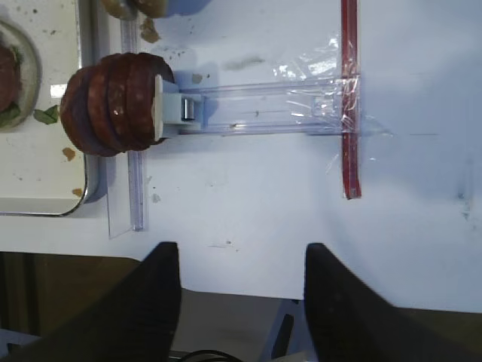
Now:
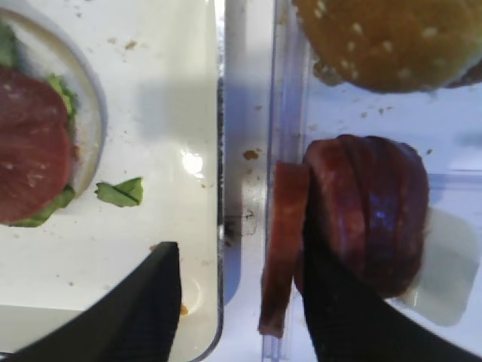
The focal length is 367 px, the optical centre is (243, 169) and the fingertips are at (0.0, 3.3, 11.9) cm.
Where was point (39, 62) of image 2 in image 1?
[7, 40]
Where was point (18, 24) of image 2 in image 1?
[1, 25]
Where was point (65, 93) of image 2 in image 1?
[15, 52]
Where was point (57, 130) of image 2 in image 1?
[9, 70]
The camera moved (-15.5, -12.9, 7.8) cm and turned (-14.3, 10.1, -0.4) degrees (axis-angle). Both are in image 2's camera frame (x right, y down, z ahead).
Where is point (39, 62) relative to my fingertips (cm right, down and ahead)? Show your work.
Match in image 1: (7, 40)
Lens distortion: small
Without the rotation = (7, 40) rotated by (14.3, -10.1, 0.4) degrees = (-144, -112)
Parallax in x = -144 − 39 = -183 px
Pixels from centre = -144 − 243 = -387 px
Depth = (focal length × move right − pixels from centre × move ahead) ÷ parallax = (367 × (-15.5) − (-387) × 7.8) ÷ (-183) = (-5688.5 − (-3018.6)) ÷ (-183) = -2669.9 ÷ (-183) = 14.6 cm
Right of the camera = (x − centre x) × depth ÷ focal length = (39 − 243) × 14.6 ÷ 367 = -8.1 cm
Down from the camera = (y − centre y) × depth ÷ focal length = (62 − 169) × 14.6 ÷ 367 = -4.3 cm
From the fingertips = (right, down, depth) − fingertips = (-8.1, -4.3, 14.6) − (0.0, 3.3, 11.9) = (-8.1, -7.6, 2.7) cm
Is that point where the fingertips would close? no
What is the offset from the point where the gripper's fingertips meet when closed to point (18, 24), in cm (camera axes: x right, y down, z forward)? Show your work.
Match in image 1: (1, 25)
Lens distortion: small
Without the rotation = (1, 25) rotated by (14.3, -10.1, 0.4) degrees = (-158, -136)
Parallax in x = -158 − 18 = -176 px
Pixels from centre = -158 − 243 = -401 px
Depth = (focal length × move right − pixels from centre × move ahead) ÷ parallax = (367 × (-15.5) − (-401) × 7.8) ÷ (-176) = (-5688.5 − (-3127.8)) ÷ (-176) = -2560.7 ÷ (-176) = 14.5 cm
Right of the camera = (x − centre x) × depth ÷ focal length = (18 − 243) × 14.5 ÷ 367 = -8.9 cm
Down from the camera = (y − centre y) × depth ÷ focal length = (24 − 169) × 14.5 ÷ 367 = -5.7 cm
From the fingertips = (right, down, depth) − fingertips = (-8.9, -5.7, 14.5) − (0.0, 3.3, 11.9) = (-8.9, -9.0, 2.6) cm
Is that point where the fingertips would close? no
